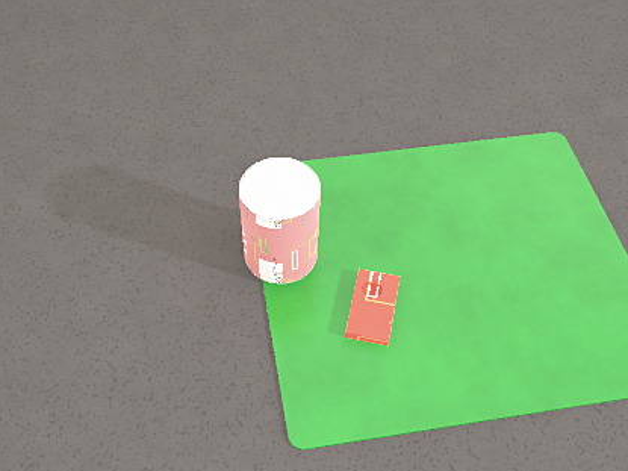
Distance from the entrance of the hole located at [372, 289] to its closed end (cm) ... 0.6
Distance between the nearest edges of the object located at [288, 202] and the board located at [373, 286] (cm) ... 4.4
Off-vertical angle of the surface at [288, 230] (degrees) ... 0
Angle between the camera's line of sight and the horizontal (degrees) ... 52
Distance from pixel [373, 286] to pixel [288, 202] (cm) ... 13.7
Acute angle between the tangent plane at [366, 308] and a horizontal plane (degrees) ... 0
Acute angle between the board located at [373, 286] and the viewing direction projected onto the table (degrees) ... 10
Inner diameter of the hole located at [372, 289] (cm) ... 2.0
